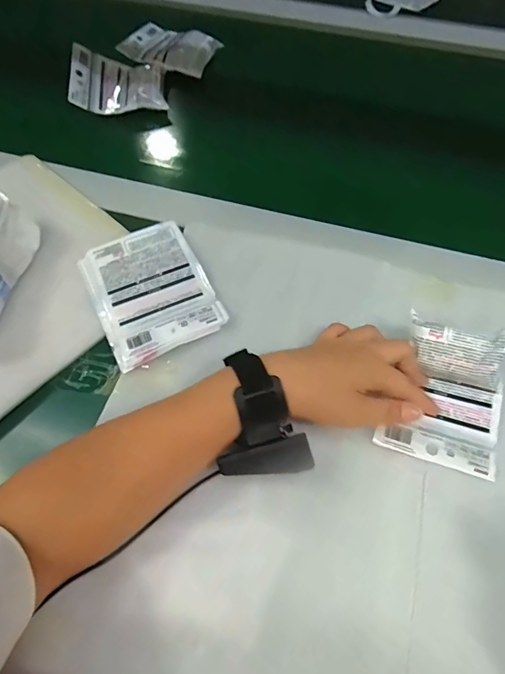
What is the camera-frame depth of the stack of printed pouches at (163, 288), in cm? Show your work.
Edge pixels: (128, 233), (177, 347)
Actual size across the view ≈ 12.4 cm
Apparent size = √((177 - 128)² + (347 - 233)²) = 124 px
Focal length ≈ 410 px
Depth = focal length · actual size / apparent size = 410 · 12.4 / 124 = 41.0 cm
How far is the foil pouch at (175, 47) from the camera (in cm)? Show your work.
Edge pixels: (121, 41), (209, 62)
Actual size across the view ≈ 13.7 cm
Apparent size = √((209 - 121)² + (62 - 41)²) = 90 px
Depth = focal length · actual size / apparent size = 410 · 13.7 / 90 = 62.4 cm
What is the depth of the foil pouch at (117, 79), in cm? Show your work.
Edge pixels: (69, 75), (168, 105)
Actual size across the view ≈ 14.1 cm
Apparent size = √((168 - 69)² + (105 - 75)²) = 103 px
Depth = focal length · actual size / apparent size = 410 · 14.1 / 103 = 56.1 cm
